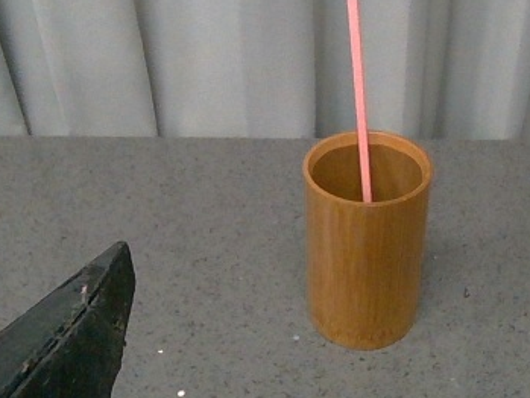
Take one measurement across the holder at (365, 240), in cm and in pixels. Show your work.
Physical size ≈ 7.5 cm
Edge pixels: (307, 242), (424, 237)
Size in the image = √((424 − 307)² + (242 − 237)²) = 117 px
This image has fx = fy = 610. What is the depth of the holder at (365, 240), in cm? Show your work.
Depth = focal length × physical size ÷ size in the image = 610 × 7.5 ÷ 117 = 39.1 cm
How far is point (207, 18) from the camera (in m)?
0.595
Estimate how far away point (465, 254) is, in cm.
49.7
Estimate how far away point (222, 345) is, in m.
0.421
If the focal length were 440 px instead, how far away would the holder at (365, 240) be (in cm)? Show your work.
Depth = focal length × physical size ÷ size in the image = 440 × 7.5 ÷ 117 = 28.2 cm
